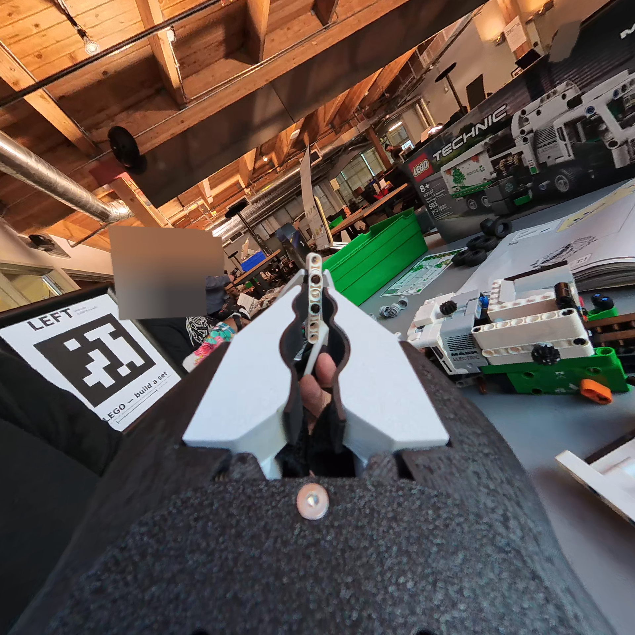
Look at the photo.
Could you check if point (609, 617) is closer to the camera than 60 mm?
No
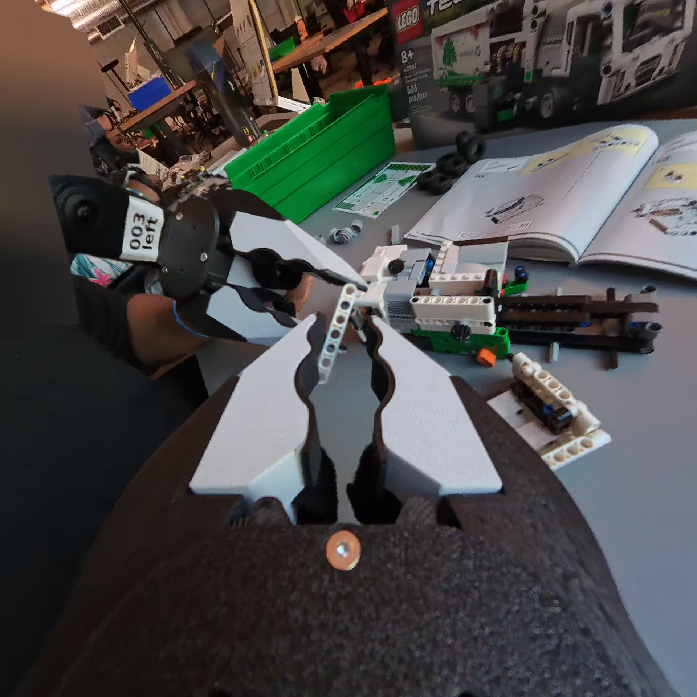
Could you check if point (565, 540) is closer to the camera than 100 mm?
Yes
